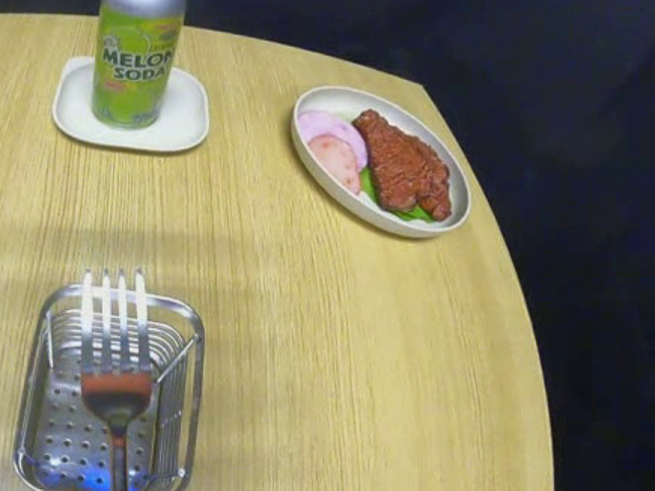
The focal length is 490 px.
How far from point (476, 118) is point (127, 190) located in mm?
646

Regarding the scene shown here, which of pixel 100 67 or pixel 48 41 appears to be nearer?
pixel 100 67

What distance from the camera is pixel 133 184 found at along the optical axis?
0.369 meters

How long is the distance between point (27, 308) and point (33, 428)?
10.1cm

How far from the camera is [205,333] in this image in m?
0.317

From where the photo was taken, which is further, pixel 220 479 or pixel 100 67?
pixel 100 67

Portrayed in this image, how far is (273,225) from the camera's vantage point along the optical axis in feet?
1.317

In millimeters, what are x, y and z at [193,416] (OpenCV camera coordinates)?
(-76, 117, 271)

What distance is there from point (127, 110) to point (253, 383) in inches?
10.52

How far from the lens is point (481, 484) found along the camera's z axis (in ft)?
1.159

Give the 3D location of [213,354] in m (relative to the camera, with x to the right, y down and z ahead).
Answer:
(-0.074, 0.082, 0.311)

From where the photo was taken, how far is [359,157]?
0.470m

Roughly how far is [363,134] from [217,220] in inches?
7.73

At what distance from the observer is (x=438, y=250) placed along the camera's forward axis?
0.477 meters

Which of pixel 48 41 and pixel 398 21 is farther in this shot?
pixel 398 21

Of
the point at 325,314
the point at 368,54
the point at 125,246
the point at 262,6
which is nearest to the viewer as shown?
the point at 125,246

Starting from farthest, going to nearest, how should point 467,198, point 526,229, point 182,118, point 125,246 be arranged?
point 526,229, point 467,198, point 182,118, point 125,246

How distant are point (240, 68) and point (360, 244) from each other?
27.2 cm

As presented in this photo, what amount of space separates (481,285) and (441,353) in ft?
0.363

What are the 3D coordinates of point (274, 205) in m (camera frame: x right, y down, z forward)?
(-0.043, -0.038, 0.415)

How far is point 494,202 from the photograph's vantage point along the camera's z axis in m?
0.867

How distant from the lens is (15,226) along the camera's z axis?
0.993 feet

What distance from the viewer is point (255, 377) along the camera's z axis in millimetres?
315
